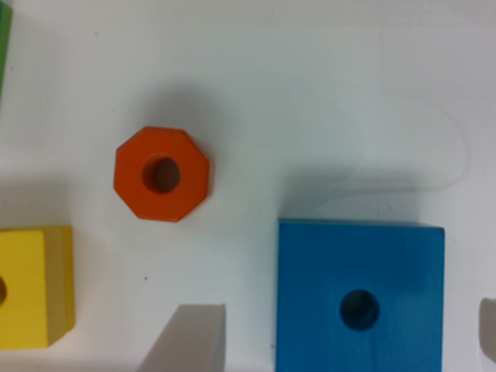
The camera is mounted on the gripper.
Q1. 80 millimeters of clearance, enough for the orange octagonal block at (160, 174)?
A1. Yes.

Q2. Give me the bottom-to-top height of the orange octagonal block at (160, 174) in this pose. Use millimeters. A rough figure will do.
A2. 29

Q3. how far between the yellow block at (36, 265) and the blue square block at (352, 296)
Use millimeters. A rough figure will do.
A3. 139

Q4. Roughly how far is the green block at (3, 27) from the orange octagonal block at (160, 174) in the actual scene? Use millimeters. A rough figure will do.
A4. 101

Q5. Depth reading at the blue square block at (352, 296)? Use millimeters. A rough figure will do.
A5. 220

